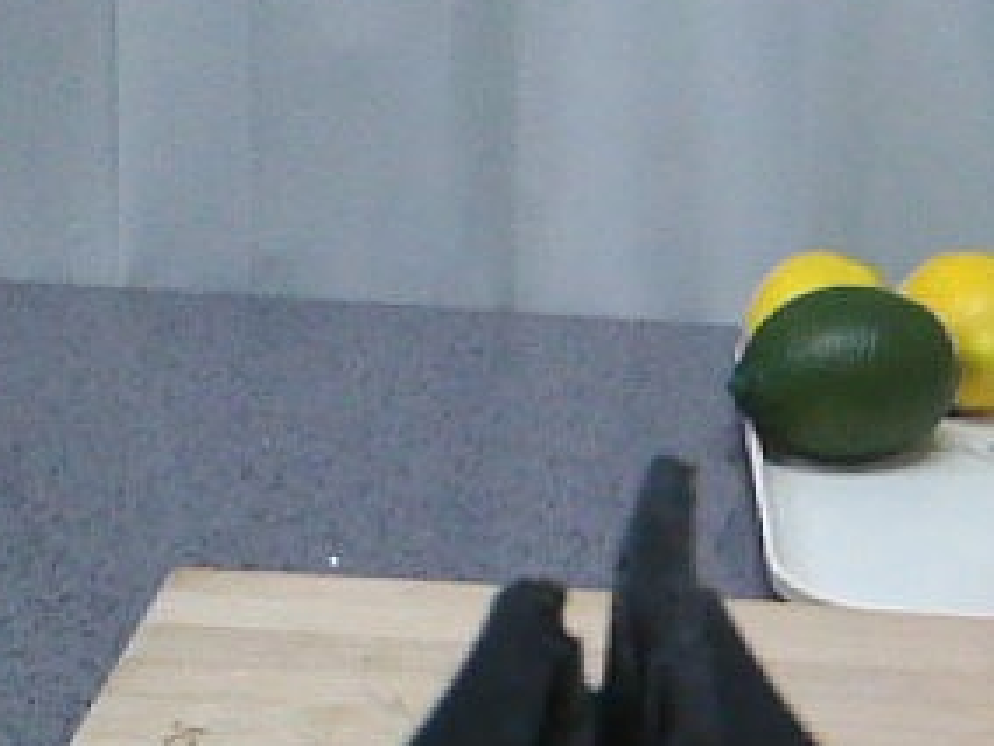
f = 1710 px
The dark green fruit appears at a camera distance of 62.1 cm.
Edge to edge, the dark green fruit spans 8.3 cm.
